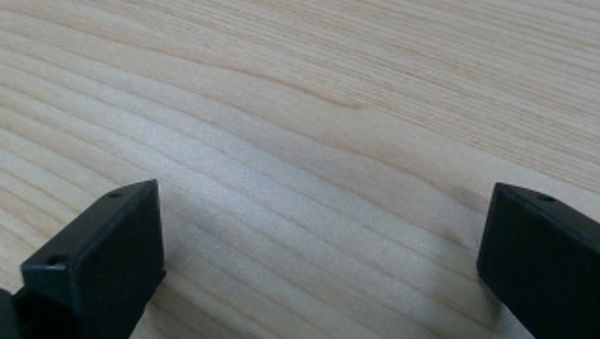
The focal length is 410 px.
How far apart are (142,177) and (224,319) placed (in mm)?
46

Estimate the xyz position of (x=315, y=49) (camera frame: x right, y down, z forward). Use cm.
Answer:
(0.5, -4.0, 13.8)

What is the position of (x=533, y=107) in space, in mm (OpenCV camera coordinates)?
(72, -19, 129)

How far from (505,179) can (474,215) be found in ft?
0.051

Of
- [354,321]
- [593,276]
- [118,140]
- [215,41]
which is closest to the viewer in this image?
[593,276]

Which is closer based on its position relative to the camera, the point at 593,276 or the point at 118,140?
the point at 593,276

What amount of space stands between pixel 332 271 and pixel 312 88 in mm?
59

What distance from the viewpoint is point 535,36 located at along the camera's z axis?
0.145 metres

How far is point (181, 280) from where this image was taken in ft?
0.319

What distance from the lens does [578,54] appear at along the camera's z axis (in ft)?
0.463

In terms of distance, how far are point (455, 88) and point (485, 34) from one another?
29 millimetres

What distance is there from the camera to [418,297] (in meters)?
0.098

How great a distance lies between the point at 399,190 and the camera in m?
0.112

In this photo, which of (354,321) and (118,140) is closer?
(354,321)

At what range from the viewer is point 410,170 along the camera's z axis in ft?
0.380

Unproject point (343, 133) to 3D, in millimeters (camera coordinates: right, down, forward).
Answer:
(13, -11, 121)

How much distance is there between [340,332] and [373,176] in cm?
4.3

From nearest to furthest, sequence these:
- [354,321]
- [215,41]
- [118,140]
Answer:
[354,321] → [118,140] → [215,41]

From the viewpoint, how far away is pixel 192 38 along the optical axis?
0.139 meters

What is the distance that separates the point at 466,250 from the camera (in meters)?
0.104

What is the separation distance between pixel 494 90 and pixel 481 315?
0.236 ft

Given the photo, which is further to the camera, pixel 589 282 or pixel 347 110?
pixel 347 110

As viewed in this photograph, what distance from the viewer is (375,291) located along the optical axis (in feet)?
0.322
